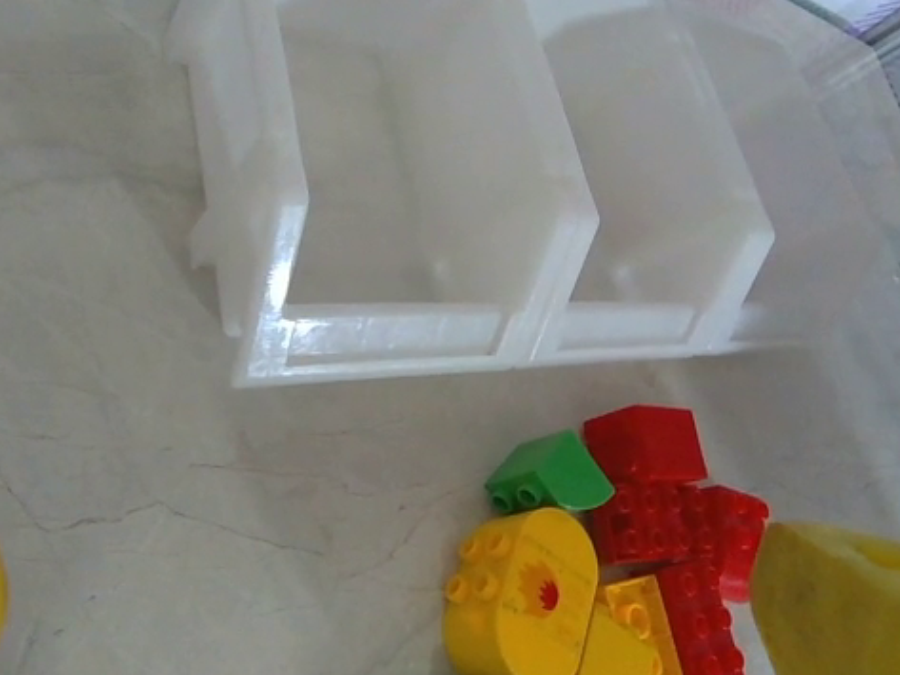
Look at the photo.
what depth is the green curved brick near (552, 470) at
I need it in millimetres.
roughly 285 millimetres

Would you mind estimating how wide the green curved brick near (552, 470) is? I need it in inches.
roughly 1.7 inches

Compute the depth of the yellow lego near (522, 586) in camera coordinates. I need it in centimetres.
roughly 25.7 centimetres

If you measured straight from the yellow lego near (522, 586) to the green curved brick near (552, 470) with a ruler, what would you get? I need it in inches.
roughly 1.8 inches

